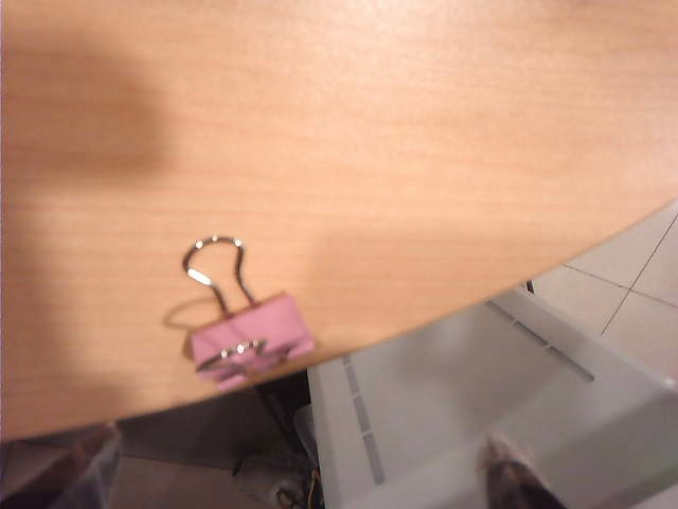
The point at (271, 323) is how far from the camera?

116 mm.

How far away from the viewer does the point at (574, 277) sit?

It's 1125 mm away.

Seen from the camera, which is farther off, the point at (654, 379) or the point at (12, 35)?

the point at (654, 379)

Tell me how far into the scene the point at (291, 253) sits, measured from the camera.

I'd say 114 mm.

